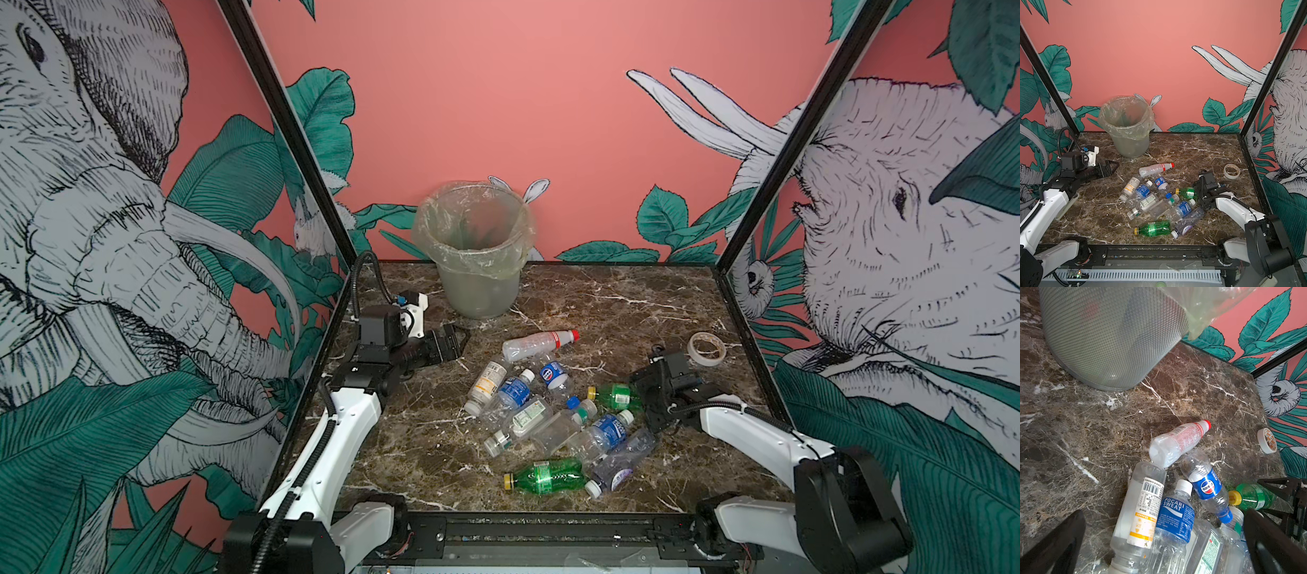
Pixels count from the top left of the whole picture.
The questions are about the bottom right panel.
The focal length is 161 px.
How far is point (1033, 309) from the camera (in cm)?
29.5
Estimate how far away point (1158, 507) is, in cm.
25.3
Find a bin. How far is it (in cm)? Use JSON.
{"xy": [1112, 336], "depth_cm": 20.6}
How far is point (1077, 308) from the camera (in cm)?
18.7
